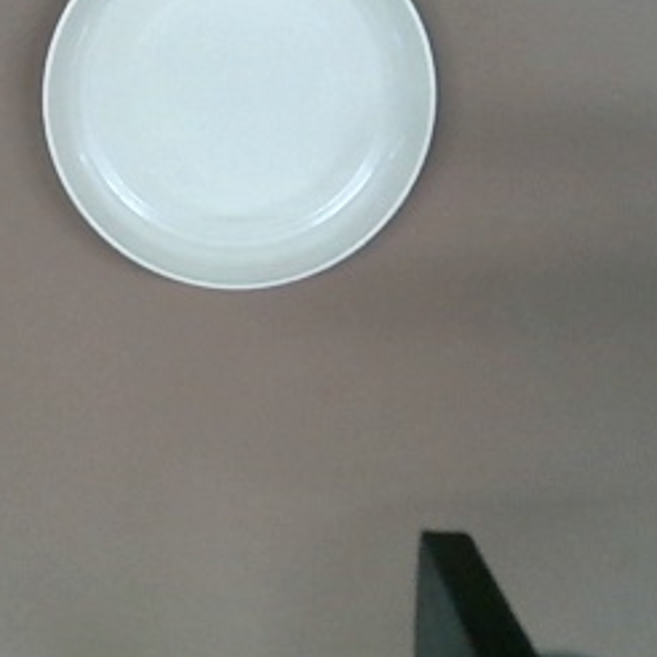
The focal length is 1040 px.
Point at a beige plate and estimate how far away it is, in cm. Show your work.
Pixel: (241, 94)
Edge pixels: (41, 97), (439, 97)
Apparent size = 439 - 41 = 398 px
Physical size ~ 20.1 cm
Depth = focal length * physical size / apparent size = 1040 * 20.1 / 398 = 52.5 cm
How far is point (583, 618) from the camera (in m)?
0.63
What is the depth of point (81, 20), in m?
0.52
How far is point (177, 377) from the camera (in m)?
0.59
